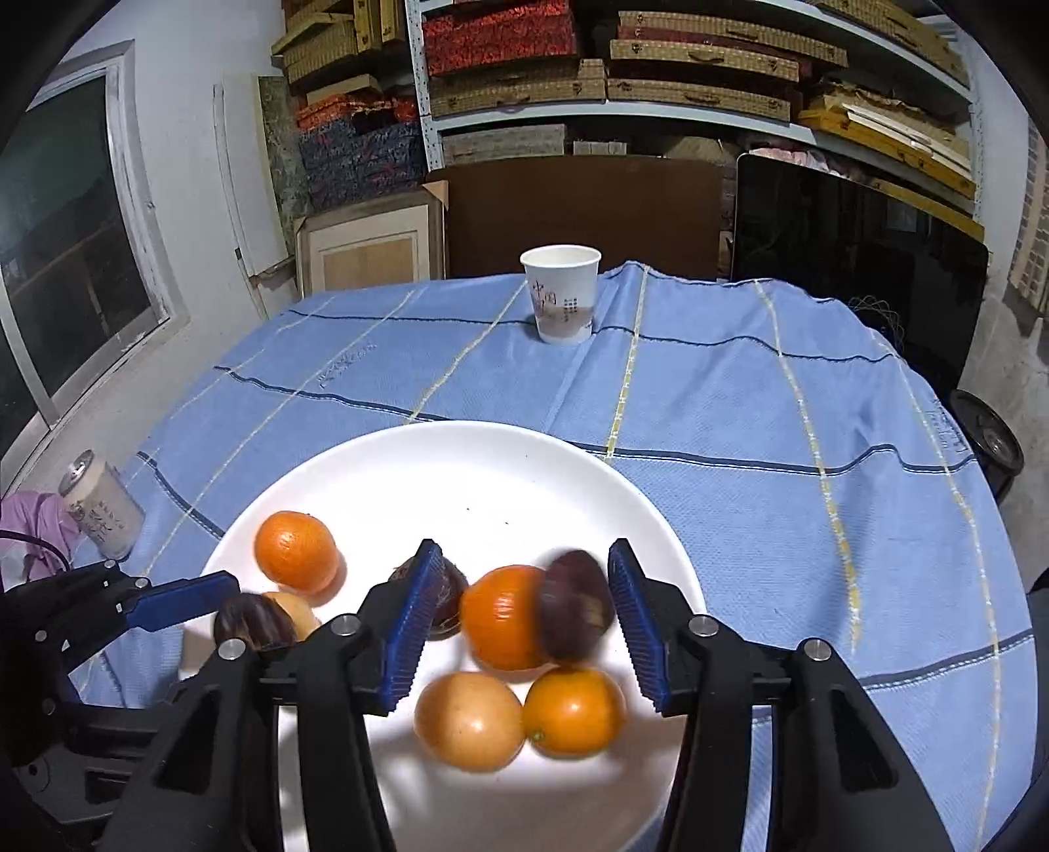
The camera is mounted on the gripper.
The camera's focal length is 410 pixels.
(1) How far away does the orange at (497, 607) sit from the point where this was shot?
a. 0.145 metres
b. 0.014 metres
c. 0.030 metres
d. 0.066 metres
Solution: a
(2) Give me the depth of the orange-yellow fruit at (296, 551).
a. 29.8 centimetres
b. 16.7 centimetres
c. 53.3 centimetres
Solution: b
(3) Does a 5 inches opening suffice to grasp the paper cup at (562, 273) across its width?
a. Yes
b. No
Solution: a
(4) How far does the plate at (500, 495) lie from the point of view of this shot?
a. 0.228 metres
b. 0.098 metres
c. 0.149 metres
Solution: a
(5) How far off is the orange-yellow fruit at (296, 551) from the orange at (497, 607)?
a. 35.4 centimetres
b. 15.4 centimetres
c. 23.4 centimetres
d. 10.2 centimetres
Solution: d
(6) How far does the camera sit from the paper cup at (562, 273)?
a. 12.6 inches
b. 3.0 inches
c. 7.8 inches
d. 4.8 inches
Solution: a
